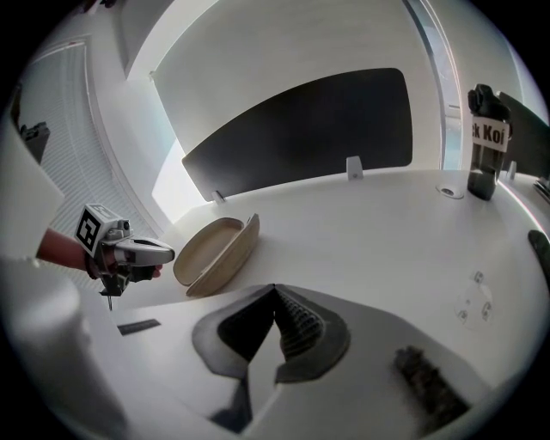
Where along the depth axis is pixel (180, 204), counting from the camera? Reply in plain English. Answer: The z-distance from the camera to pixel (180, 204) is 687 millimeters.
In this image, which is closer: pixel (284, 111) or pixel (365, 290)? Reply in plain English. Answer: From the camera's viewpoint, the closer of pixel (284, 111) and pixel (365, 290) is pixel (365, 290).
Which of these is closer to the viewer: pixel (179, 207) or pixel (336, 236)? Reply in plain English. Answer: Between pixel (179, 207) and pixel (336, 236), the one closer to the camera is pixel (336, 236).
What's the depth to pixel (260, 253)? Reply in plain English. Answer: The depth of pixel (260, 253) is 218 millimeters.
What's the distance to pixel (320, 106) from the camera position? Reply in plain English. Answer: The scene depth at pixel (320, 106) is 229 millimeters.
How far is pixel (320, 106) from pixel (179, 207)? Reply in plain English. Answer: The direct distance between pixel (320, 106) and pixel (179, 207) works out to 845 millimeters.
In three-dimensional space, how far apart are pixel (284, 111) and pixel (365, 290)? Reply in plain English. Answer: The segment joining pixel (284, 111) and pixel (365, 290) has a length of 377 millimeters.
